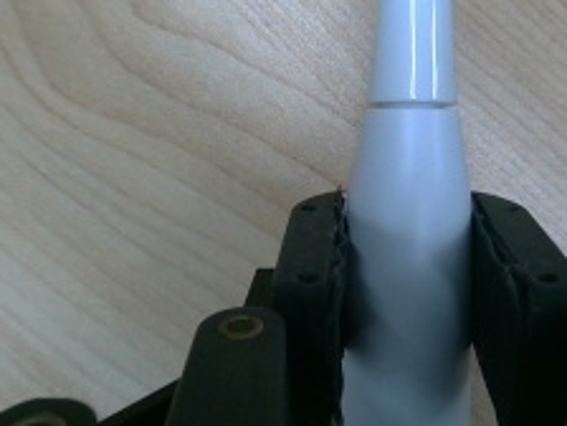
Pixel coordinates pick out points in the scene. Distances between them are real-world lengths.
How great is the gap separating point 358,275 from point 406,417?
0.024 m

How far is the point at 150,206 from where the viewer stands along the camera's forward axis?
127 millimetres

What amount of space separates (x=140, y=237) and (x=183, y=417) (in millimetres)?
77

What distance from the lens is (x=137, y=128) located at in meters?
0.127

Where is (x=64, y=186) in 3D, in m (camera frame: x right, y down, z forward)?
(-0.048, -0.006, 0.130)

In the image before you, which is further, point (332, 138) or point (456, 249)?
point (332, 138)

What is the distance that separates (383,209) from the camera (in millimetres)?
85

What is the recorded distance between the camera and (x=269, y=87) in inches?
4.83

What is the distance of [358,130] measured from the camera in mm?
120

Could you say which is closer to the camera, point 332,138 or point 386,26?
point 386,26

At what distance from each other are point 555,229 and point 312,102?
0.199 feet

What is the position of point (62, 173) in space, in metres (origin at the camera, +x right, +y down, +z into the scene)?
(-0.049, -0.009, 0.130)

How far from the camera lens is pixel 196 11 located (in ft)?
0.408

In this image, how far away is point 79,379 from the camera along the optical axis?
0.430 feet

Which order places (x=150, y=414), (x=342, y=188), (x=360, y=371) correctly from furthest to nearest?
(x=342, y=188), (x=360, y=371), (x=150, y=414)

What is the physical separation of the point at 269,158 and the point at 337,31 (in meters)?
0.032

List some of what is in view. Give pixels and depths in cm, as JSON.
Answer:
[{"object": "white tapered handle", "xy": [406, 214], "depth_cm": 8.3}]

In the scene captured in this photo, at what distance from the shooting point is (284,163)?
0.403 feet
